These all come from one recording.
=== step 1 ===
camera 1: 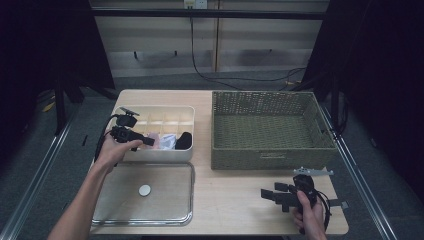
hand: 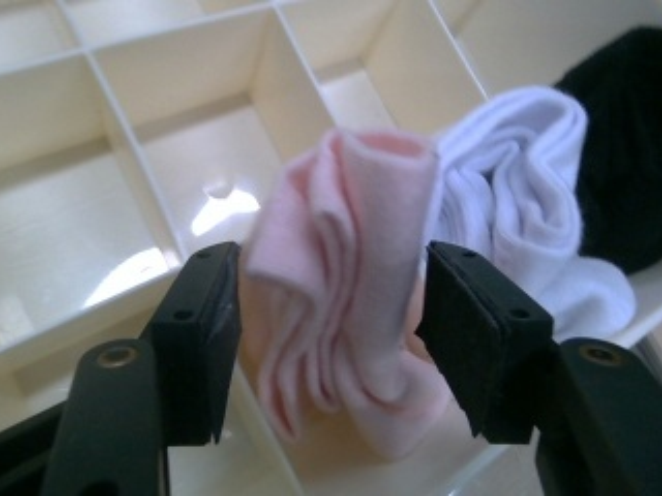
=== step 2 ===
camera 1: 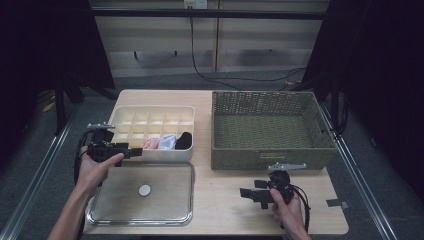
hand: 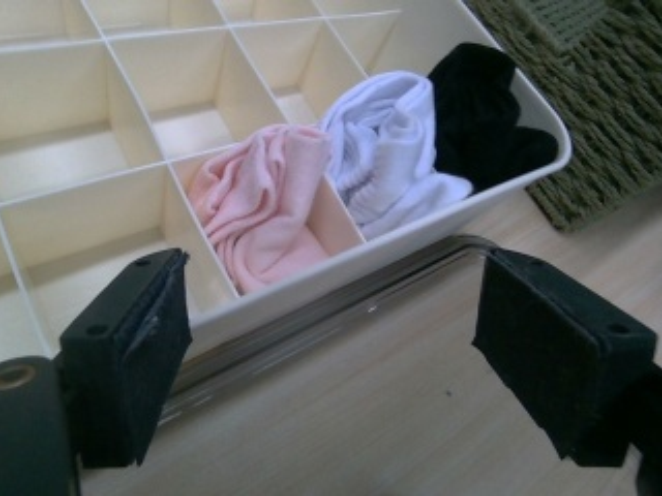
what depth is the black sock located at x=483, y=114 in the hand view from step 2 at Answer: about 21.2 centimetres
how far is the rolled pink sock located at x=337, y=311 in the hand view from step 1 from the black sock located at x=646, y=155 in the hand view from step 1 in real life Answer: about 11.3 centimetres
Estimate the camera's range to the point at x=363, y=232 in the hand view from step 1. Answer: about 9.0 centimetres
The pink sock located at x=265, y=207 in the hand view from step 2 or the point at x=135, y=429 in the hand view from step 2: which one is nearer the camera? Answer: the point at x=135, y=429 in the hand view from step 2
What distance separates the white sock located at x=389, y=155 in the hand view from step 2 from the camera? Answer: about 16.6 centimetres
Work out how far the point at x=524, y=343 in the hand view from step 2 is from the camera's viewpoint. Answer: about 8.6 centimetres
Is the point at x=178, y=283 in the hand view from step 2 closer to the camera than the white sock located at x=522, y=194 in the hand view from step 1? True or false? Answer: true
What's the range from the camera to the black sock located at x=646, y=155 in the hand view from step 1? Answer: about 14.3 centimetres
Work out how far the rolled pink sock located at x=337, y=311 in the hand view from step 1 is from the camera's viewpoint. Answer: about 9.5 centimetres
